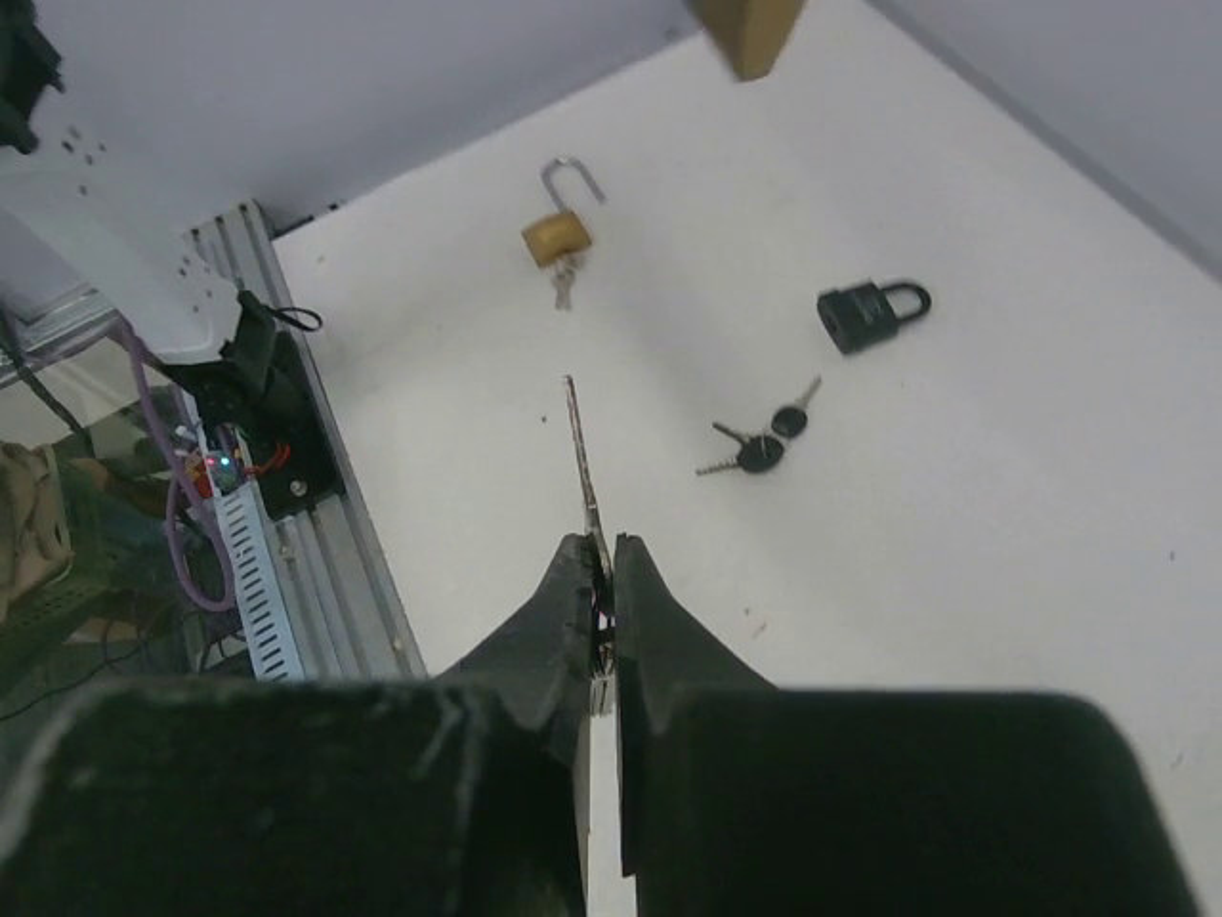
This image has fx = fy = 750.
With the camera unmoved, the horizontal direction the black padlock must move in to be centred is left.
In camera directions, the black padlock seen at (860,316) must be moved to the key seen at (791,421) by 5.9 centimetres left, 8.6 centimetres down and 0.9 centimetres back.
